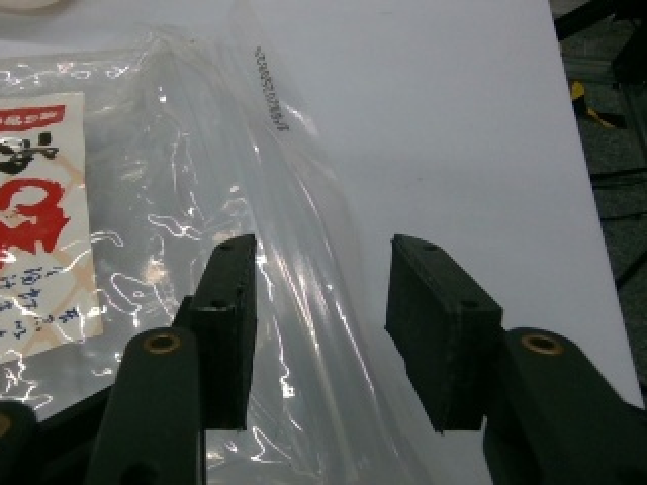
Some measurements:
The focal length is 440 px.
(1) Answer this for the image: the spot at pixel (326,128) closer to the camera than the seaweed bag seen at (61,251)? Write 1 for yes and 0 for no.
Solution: 0
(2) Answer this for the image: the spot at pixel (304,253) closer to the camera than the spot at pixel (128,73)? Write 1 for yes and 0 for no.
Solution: 1
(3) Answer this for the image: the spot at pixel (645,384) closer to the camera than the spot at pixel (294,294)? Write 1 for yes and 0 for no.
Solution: 0
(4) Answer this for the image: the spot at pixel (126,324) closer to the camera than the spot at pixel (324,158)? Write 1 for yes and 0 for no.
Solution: 1
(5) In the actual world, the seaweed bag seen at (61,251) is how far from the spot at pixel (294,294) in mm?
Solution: Close to 69 mm.
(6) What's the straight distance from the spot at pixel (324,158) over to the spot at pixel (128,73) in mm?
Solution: Somewhere around 95 mm.
